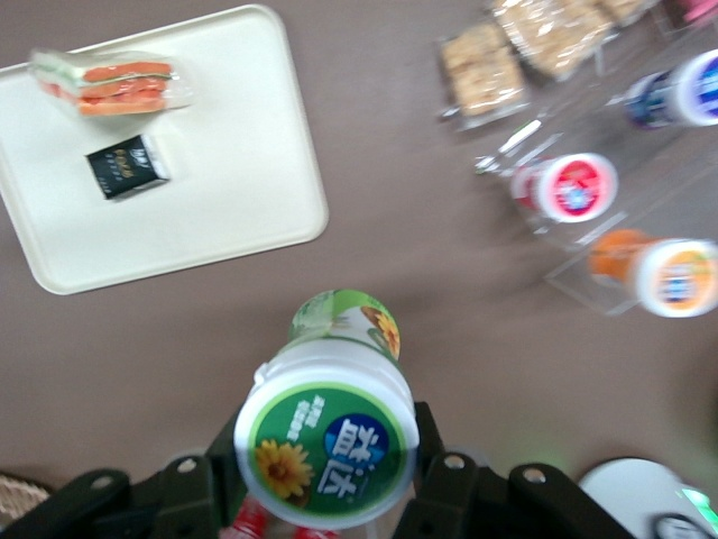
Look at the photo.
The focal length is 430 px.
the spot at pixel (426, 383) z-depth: 56.6 centimeters
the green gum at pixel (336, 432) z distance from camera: 12.0 centimeters
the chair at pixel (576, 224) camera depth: not in this picture
